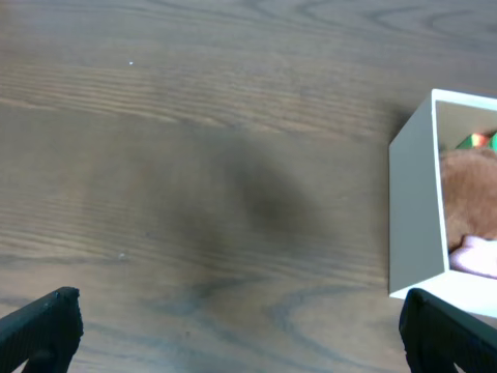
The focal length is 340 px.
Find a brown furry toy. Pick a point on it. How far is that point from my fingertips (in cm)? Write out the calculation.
Where the fingertips would meet: pixel (233, 306), depth ≈ 9.5 cm
Brown furry toy: pixel (480, 188), depth ≈ 28.9 cm
Ahead = object depth - fingertip depth = 28.9 - 9.5 = 19.4 cm
Right of the fingertips ≈ 21.3 cm
Down from the fingertips ≈ -3.3 cm
Straight-line distance = √(ahead² + right² + down²) = √(19.4² + 21.3² + (-3.3)²) = 29.0 cm
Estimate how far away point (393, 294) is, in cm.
33.5
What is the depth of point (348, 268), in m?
0.350
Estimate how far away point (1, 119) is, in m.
0.422
